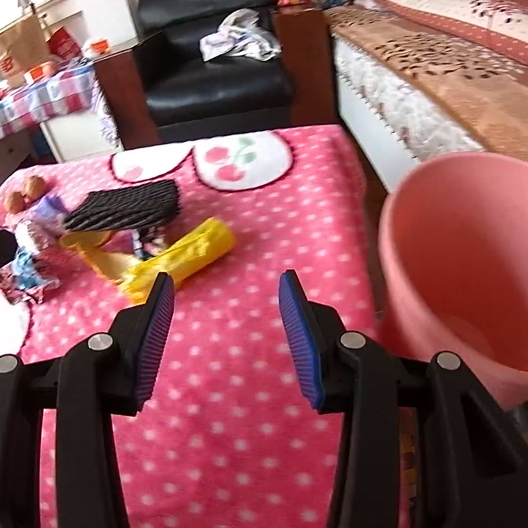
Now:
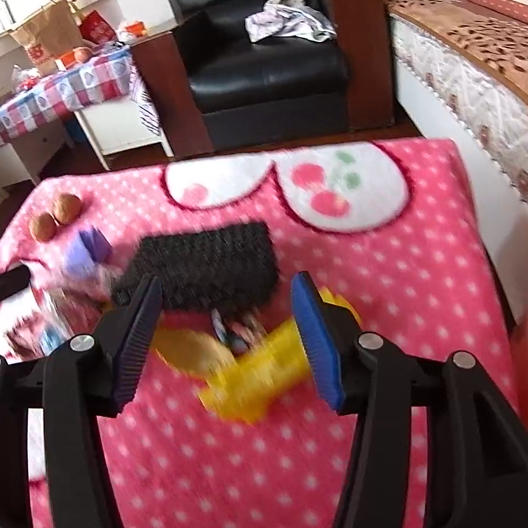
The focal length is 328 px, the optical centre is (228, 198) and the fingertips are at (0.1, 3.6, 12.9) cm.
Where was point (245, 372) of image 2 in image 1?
[148, 268]
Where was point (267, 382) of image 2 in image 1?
[162, 271]
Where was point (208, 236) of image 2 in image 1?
[134, 190]
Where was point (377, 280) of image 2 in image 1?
[256, 218]
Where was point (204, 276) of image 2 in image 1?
[127, 207]
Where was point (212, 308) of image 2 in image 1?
[132, 231]
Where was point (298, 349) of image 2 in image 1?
[185, 251]
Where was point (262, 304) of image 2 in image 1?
[165, 226]
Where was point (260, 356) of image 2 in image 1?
[159, 258]
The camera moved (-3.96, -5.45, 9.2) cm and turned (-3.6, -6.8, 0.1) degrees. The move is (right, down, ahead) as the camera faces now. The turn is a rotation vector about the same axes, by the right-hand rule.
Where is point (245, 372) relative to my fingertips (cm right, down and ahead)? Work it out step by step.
Same point in image 1: (148, 268)
Lens distortion: too large to triangulate
Estimated depth ≈ 15.2 cm
Right of the camera ≈ 0.9 cm
Down from the camera ≈ 9.0 cm
Offset = (right, down, depth) - fingertips = (0.9, 9.0, 15.2) - (0.1, 3.6, 12.9) = (0.8, 5.4, 2.3) cm
Would closing now pinch that exact spot? no
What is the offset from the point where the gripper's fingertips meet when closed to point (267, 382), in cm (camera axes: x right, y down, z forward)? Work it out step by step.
Same point in image 1: (162, 271)
Lens distortion: too large to triangulate
Estimated depth ≈ 14.6 cm
Right of the camera ≈ 2.0 cm
Down from the camera ≈ 9.3 cm
Offset = (right, down, depth) - fingertips = (2.0, 9.3, 14.6) - (0.1, 3.6, 12.9) = (1.9, 5.7, 1.7) cm
Would closing now pinch that exact spot? no
